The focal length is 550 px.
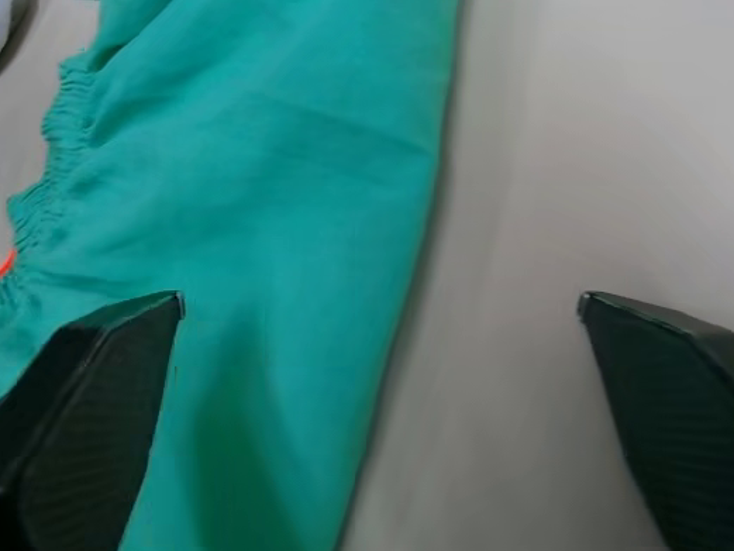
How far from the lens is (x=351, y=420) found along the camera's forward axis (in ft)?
0.35

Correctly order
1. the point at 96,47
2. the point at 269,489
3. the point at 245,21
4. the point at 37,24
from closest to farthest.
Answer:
the point at 269,489 → the point at 245,21 → the point at 96,47 → the point at 37,24

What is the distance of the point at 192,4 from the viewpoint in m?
0.16

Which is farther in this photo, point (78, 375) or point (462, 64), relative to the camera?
point (462, 64)

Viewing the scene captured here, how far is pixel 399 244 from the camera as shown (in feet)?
0.37

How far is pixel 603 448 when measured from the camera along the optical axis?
0.10 meters

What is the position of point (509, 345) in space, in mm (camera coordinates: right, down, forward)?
(29, 14, 113)

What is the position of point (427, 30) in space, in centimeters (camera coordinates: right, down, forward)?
(1.4, -5.6, 12.3)

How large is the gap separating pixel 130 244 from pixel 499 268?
0.10m

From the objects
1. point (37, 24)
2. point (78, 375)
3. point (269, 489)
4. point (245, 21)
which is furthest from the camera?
point (37, 24)

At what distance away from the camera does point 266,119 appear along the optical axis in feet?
0.41

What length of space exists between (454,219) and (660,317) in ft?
0.18

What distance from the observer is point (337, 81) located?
120 millimetres

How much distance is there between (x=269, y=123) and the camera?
12.4 centimetres

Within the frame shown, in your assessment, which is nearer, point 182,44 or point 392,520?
point 392,520

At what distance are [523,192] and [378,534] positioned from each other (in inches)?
3.07

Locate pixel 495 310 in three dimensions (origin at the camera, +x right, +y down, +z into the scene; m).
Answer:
(0.027, 0.007, 0.117)

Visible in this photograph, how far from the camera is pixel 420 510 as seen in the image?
11.2 centimetres

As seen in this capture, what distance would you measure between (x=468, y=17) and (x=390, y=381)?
9.8cm

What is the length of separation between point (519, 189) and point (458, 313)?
0.03 metres

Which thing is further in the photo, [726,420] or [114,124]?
[114,124]

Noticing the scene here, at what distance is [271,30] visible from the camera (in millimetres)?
145
